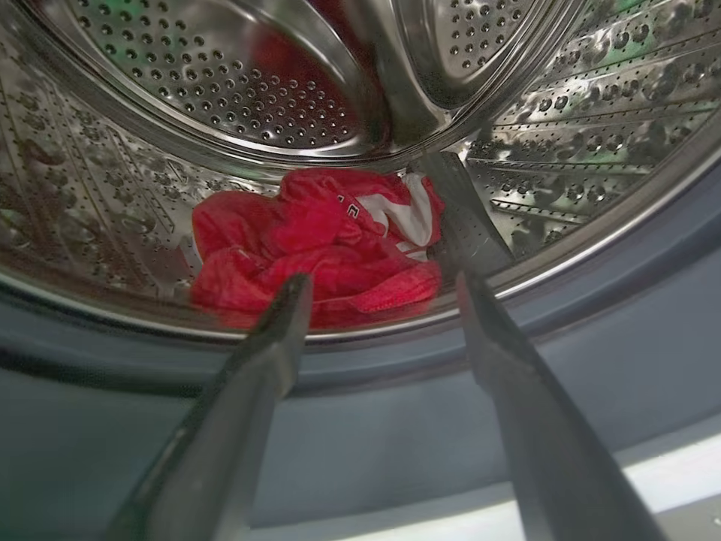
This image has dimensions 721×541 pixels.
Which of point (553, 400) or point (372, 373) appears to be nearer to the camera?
point (553, 400)

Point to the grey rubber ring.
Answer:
(664, 315)

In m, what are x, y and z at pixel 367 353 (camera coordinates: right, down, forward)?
(0.004, 0.044, 0.197)

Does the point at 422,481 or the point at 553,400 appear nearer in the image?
the point at 553,400

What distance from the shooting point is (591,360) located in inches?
6.12

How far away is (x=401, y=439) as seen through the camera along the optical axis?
6.37 inches

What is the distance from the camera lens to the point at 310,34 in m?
0.36

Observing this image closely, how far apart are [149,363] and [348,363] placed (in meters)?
0.09

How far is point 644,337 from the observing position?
147 millimetres

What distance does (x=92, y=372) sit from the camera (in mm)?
138

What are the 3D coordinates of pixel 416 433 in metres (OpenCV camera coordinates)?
(0.025, 0.072, 0.163)

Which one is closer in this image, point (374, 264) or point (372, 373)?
point (372, 373)

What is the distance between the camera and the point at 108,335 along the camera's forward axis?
0.15 m

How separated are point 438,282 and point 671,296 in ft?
0.38

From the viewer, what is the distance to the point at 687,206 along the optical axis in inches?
5.97

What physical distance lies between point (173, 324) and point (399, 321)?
0.11 meters

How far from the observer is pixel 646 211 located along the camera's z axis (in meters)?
0.17

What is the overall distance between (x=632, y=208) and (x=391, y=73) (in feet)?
0.96
